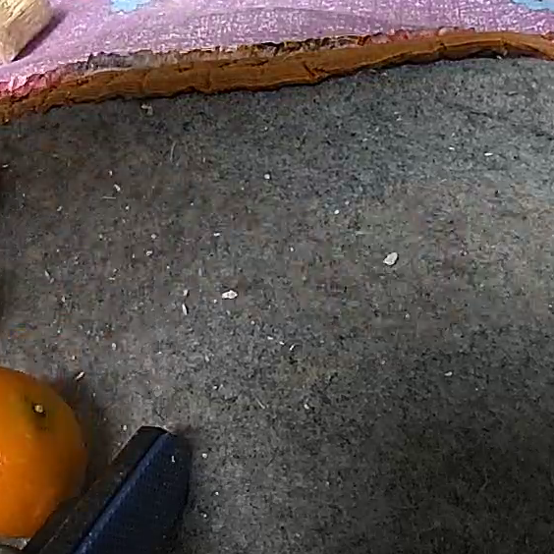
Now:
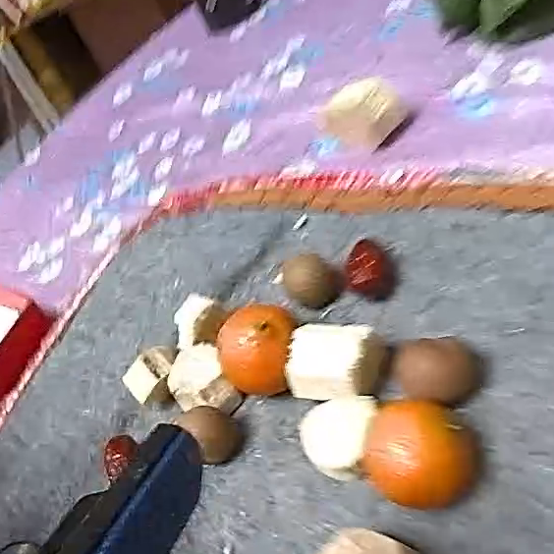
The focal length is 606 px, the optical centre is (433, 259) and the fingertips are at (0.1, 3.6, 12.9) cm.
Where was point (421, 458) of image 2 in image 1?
out of view
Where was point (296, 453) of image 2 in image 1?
out of view
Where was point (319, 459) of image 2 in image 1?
out of view
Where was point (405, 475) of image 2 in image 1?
out of view
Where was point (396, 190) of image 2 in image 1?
[20, 95]
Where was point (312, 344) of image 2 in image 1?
out of view
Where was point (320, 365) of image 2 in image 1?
out of view
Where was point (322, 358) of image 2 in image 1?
out of view
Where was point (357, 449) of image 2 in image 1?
out of view
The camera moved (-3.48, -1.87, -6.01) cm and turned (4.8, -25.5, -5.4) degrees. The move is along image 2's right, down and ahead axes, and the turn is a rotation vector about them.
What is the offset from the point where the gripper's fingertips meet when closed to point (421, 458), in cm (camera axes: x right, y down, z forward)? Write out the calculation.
In image 1: out of view, so can't triangulate
Depth by eye ≈ 16.6 cm
Right of the camera ≈ -0.4 cm
Down from the camera ≈ 5.6 cm
From the fingertips = (right, down, depth) − fingertips = (-0.4, 5.6, 16.6) − (0.1, 3.6, 12.9) = (-0.5, 2.0, 3.7) cm
Between the fingers? no
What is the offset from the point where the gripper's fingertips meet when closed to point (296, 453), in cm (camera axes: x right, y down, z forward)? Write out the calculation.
In image 1: out of view, so can't triangulate
Depth by eye ≈ 20.8 cm
Right of the camera ≈ -5.0 cm
Down from the camera ≈ 7.0 cm
From the fingertips = (right, down, depth) − fingertips = (-5.0, 7.0, 20.8) − (0.1, 3.6, 12.9) = (-5.1, 3.4, 7.9) cm
Between the fingers? no
